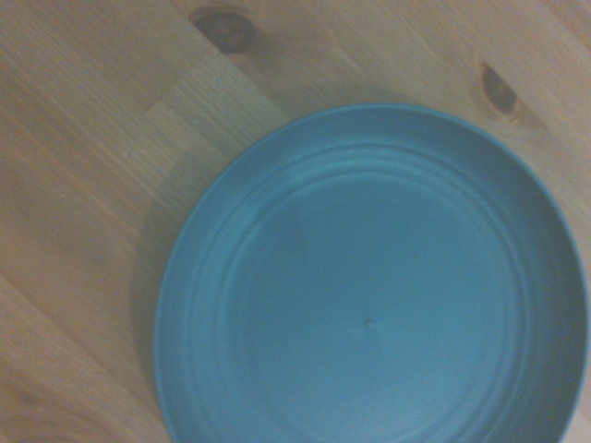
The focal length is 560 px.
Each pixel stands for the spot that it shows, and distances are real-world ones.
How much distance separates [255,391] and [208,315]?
0.041m

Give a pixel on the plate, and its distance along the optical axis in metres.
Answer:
(369,287), 0.266 metres

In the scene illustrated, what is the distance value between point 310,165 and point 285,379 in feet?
0.326

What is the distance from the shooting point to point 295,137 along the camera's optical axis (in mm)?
251

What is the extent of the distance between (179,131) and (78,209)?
0.058m

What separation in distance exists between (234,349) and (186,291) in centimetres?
3.5

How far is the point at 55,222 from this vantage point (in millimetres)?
253

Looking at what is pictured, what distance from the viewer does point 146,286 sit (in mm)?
256

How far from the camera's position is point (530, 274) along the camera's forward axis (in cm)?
27.3

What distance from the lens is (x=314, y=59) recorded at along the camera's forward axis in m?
0.276

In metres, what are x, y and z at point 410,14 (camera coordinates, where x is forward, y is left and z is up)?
(0.287, -0.058, 0.106)

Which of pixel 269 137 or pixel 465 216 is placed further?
pixel 465 216

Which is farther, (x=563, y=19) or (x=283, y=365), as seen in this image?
(x=563, y=19)

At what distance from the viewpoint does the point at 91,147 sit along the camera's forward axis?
0.842ft

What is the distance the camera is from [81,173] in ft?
0.838

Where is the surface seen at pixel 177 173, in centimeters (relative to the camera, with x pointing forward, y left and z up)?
(26.2, 5.5, 2.3)

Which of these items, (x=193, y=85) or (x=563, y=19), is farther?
(x=563, y=19)

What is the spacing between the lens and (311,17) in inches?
10.94
